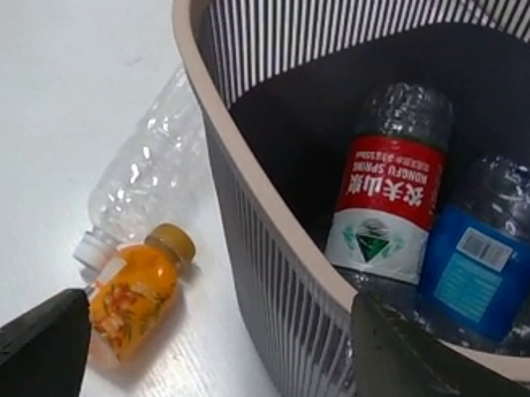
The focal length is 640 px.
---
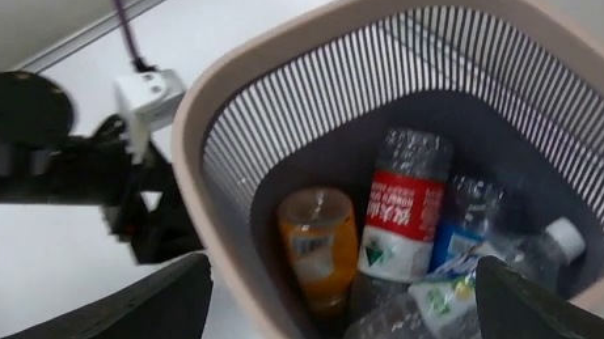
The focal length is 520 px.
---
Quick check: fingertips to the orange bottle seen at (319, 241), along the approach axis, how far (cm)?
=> 16.1
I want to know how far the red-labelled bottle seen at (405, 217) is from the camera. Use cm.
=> 42.3
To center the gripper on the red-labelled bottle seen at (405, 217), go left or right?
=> right
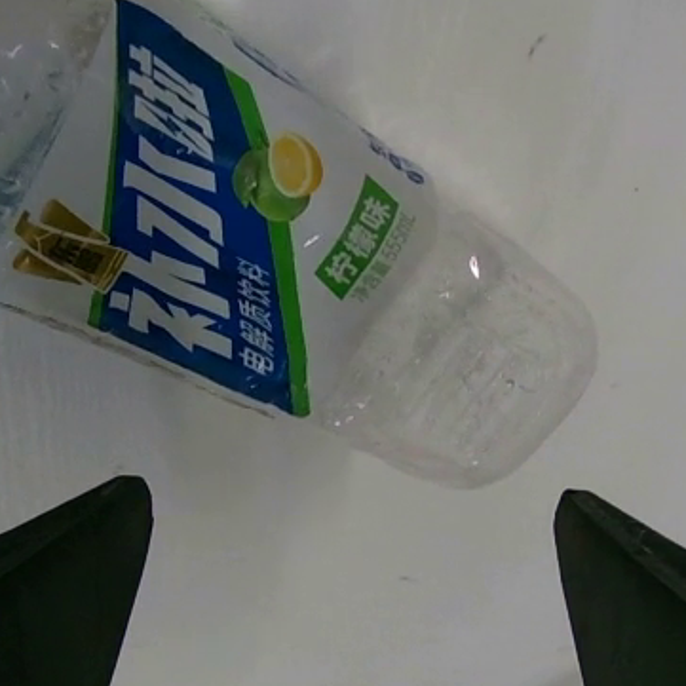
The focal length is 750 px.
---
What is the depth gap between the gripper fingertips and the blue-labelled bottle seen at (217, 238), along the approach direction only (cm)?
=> 2.5
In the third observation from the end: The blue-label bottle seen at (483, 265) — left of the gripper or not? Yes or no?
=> No.
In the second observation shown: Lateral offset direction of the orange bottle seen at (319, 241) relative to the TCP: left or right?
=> left
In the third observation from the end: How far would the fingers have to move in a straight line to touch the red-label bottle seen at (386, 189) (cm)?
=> 27.5
